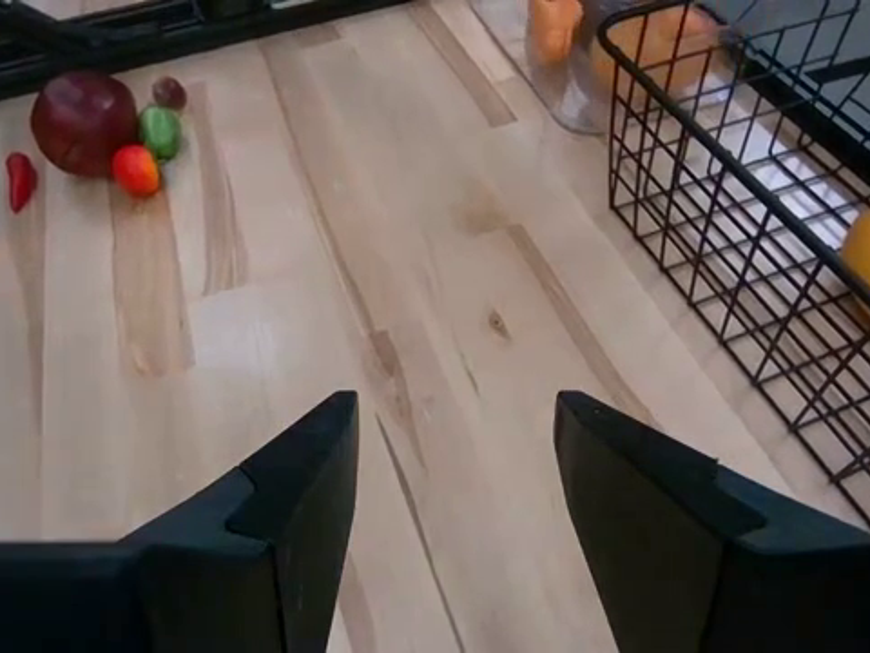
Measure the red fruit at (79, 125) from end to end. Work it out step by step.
Real size: about 7.5 cm
Edge pixels: (51, 162), (116, 79)
Size in pixels = sqrt((116 - 51)^2 + (162 - 79)^2) = 105 px
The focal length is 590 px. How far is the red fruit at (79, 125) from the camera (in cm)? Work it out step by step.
Distance from the camera = focal length * real size / size in pixels = 590 * 7.5 / 105 = 42.1 cm
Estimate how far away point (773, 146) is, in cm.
41.8
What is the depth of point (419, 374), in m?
0.33
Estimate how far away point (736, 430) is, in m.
0.30
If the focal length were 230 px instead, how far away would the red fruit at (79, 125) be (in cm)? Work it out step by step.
Distance from the camera = focal length * real size / size in pixels = 230 * 7.5 / 105 = 16.4 cm
